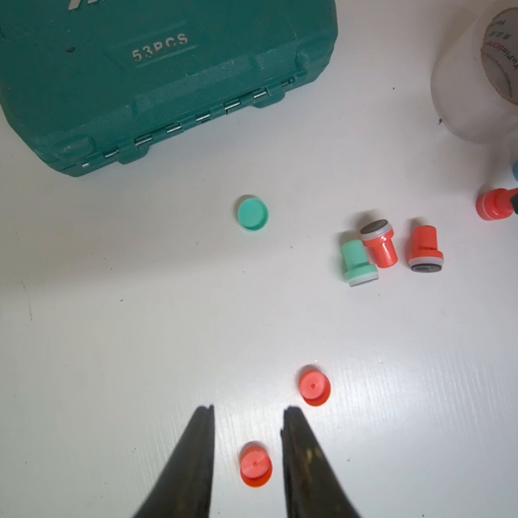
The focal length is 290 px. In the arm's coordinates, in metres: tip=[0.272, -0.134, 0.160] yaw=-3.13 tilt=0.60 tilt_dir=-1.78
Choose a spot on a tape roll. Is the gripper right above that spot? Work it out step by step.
Tape roll: at (487, 101)
Spot straight below the gripper: (224, 344)
Offset right in the image ≈ 0.214 m
Offset up in the image ≈ 0.187 m
Image right, in the arm's axes = (cos(yaw), sin(yaw)) = (cos(-3.13), sin(-3.13)) = (-1.000, -0.012)
Image up, in the arm's axes = (-sin(yaw), cos(yaw)) = (0.012, -1.000)
Move = offset right × image right + offset up × image up = 0.214 × (-1.000, -0.012) + 0.187 × (0.012, -1.000) = (-0.212, -0.190) m
New position = tip + move = (0.272, -0.134) + (-0.212, -0.190) = (0.060, -0.324) m
Length of the move = √((-0.212)² + (-0.190)²) = 0.285 m
Lined up (within 0.02 m)? 0.285 ≥ 0.02, so no
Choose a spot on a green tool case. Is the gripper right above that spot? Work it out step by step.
Green tool case: at (110, 74)
Spot straight below the gripper: (224, 344)
Offset right in the image ≈ -0.080 m
Offset up in the image ≈ 0.176 m
Image right, in the arm's axes = (cos(yaw), sin(yaw)) = (cos(-3.13), sin(-3.13)) = (-1.000, -0.012)
Image up, in the arm's axes = (-sin(yaw), cos(yaw)) = (0.012, -1.000)
Move = offset right × image right + offset up × image up = -0.080 × (-1.000, -0.012) + 0.176 × (0.012, -1.000) = (0.082, -0.175) m
New position = tip + move = (0.272, -0.134) + (0.082, -0.175) = (0.354, -0.309) m
Length of the move = √(0.082² + (-0.175)²) = 0.193 m
Lined up (within 0.02 m)? 0.193 ≥ 0.02, so no
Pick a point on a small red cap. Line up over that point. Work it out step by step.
Small red cap: at (315, 385)
Spot straight below the gripper: (224, 344)
Offset right in the image ≈ 0.078 m
Offset up in the image ≈ -0.034 m
Image right, in the arm's axes = (cos(yaw), sin(yaw)) = (cos(-3.13), sin(-3.13)) = (-1.000, -0.012)
Image up, in the arm's axes = (-sin(yaw), cos(yaw)) = (0.012, -1.000)
Move = offset right × image right + offset up × image up = 0.078 × (-1.000, -0.012) + (-0.034) × (0.012, -1.000) = (-0.078, 0.033) m
New position = tip + move = (0.272, -0.134) + (-0.078, 0.033) = (0.194, -0.101) m
Length of the move = √((-0.078)² + 0.033²) = 0.085 m
Lined up already (within 0.02 m)? 0.085 ≥ 0.02, so no
